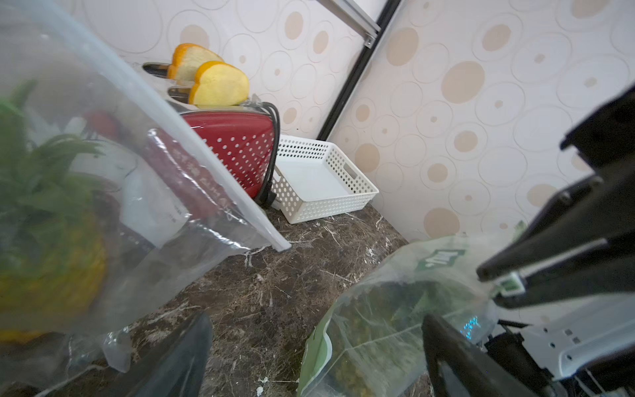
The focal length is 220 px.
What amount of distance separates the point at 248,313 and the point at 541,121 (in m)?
0.781

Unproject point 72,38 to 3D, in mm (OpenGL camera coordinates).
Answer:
(-128, 80, -117)

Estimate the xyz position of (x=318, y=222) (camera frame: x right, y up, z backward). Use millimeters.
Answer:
(9, -59, -578)

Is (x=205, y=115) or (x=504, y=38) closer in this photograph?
(x=205, y=115)

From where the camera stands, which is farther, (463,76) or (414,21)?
(414,21)

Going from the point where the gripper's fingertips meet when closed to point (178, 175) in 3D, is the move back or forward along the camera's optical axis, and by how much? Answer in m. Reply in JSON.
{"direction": "forward", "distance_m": 0.038}

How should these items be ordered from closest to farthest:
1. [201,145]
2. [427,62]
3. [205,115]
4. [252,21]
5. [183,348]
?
[183,348], [201,145], [205,115], [252,21], [427,62]

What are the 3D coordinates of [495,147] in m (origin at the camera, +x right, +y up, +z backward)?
(0.503, 0.132, -0.615)

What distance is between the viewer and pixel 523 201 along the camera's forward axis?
59.7 centimetres

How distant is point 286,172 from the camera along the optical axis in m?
0.671

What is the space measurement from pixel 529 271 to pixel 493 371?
0.065 metres

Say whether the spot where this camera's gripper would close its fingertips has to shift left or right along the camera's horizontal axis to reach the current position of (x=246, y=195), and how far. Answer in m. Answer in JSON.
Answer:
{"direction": "left", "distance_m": 0.043}

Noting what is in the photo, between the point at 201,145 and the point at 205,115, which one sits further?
the point at 205,115

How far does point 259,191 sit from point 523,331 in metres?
0.544

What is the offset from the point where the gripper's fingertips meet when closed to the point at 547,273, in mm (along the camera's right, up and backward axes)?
(103, 20, -3)

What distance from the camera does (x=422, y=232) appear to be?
30.37 inches

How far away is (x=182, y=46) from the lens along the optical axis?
1.108ft

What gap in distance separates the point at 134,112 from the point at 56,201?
9.7 cm

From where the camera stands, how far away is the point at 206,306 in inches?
12.45

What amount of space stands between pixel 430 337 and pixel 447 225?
2.424 ft

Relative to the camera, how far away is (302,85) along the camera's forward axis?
0.724 metres

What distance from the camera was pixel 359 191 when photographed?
2.439ft

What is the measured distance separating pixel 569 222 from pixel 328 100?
84.2 centimetres

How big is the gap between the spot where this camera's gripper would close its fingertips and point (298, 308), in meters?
0.313

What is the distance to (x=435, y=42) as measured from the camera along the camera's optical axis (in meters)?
0.674

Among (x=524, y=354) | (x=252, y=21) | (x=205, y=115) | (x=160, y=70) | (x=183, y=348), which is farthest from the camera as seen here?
(x=252, y=21)

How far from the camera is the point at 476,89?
2.057 ft
